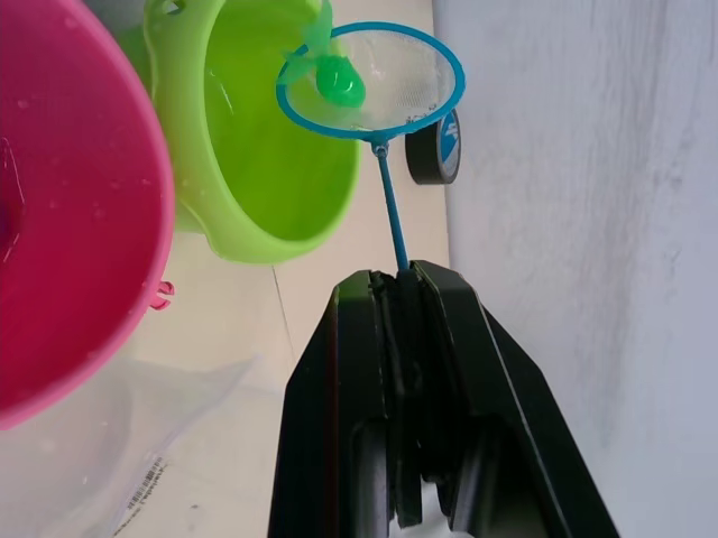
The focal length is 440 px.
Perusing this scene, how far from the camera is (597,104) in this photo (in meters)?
0.522

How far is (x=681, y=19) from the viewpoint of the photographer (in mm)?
458

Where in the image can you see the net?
(371, 81)

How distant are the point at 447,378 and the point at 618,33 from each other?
576 mm

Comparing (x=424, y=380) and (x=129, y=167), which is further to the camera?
(x=129, y=167)

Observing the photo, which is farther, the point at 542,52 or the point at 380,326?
the point at 542,52

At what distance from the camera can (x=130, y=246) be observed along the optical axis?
129 millimetres

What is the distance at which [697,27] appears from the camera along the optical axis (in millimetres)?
457

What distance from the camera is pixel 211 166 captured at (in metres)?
0.146

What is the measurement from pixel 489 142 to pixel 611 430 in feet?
1.641

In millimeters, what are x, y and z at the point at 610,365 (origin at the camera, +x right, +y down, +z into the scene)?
(379, 152, 653)

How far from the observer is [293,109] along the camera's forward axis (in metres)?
0.162

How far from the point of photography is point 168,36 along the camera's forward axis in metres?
0.142

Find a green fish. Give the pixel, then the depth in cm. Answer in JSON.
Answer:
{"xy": [339, 81], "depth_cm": 16.9}

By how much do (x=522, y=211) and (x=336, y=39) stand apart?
0.507 metres

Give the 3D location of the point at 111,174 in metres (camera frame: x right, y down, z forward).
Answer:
(-0.075, -0.028, 0.133)

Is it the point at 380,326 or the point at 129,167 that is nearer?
the point at 380,326

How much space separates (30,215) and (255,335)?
16.2 cm

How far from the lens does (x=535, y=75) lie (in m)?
0.539
